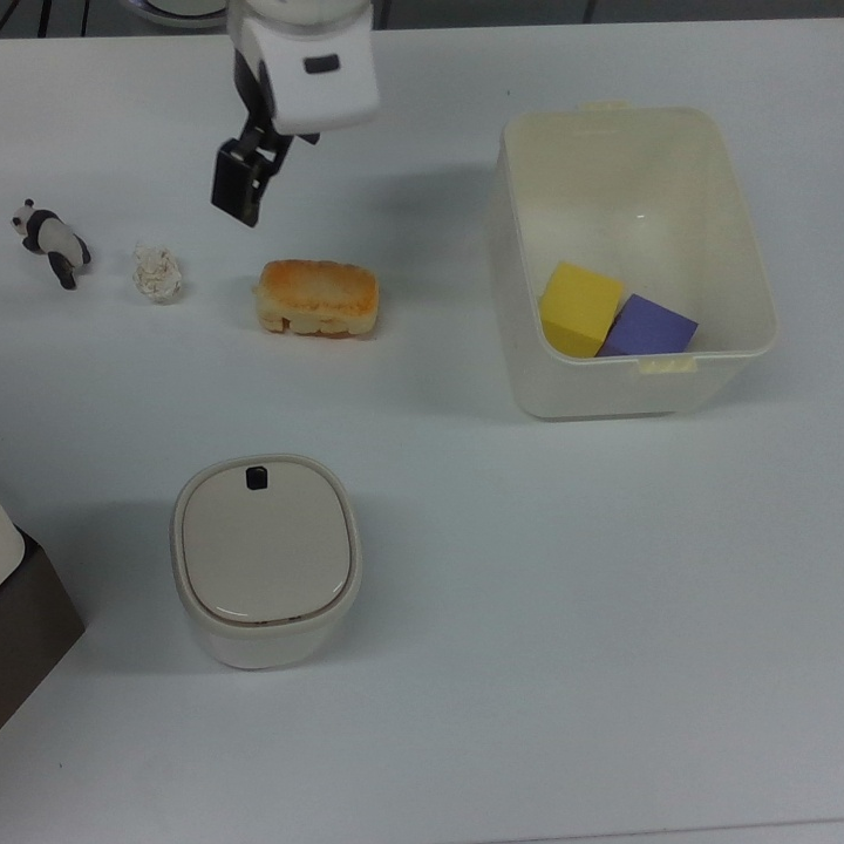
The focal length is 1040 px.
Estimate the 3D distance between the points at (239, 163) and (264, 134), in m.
0.028
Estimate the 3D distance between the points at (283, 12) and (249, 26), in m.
0.025
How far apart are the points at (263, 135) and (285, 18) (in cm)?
11.7
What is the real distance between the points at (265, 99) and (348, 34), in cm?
8.6
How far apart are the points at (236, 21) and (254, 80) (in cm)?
4.5
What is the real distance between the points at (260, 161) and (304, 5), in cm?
16.5
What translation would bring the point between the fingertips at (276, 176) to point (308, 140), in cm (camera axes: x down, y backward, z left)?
-3.2, -1.2, -2.6
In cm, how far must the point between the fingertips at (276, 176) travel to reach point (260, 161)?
7.2
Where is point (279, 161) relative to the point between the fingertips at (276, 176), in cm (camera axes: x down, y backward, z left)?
0.8, 8.0, -0.2
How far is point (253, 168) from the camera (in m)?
0.708
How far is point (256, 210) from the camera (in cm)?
78.4
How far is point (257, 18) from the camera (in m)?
0.615
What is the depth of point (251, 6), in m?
0.611
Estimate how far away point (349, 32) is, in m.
0.619
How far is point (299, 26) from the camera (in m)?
0.610
